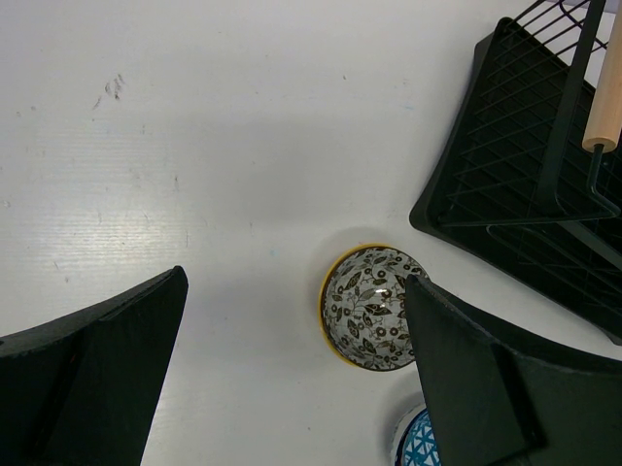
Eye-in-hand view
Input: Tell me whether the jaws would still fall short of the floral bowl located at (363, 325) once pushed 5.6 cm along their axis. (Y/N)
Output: Y
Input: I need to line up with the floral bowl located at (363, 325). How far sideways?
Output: 2.4 in to the right
